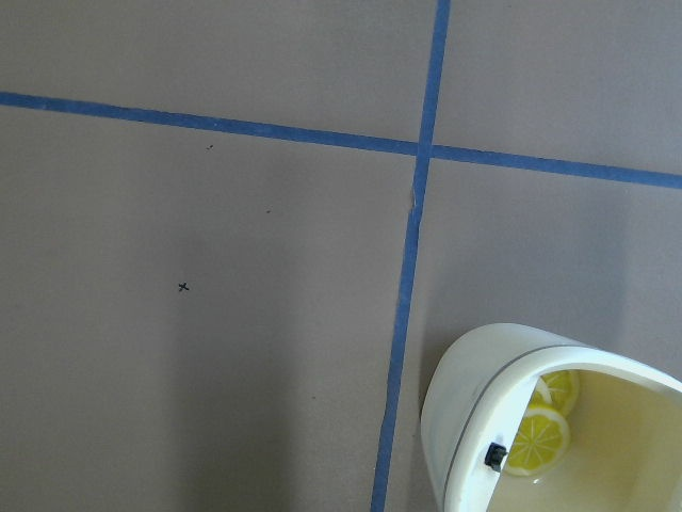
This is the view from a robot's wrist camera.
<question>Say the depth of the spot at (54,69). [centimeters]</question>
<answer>37.0</answer>
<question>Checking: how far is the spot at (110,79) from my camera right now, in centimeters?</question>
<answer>37.0</answer>
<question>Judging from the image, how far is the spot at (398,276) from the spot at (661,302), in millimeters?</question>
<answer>201</answer>
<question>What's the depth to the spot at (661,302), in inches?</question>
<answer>14.7</answer>
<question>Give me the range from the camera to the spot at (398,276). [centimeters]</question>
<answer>37.2</answer>
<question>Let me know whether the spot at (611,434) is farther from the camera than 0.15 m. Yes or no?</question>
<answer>yes</answer>
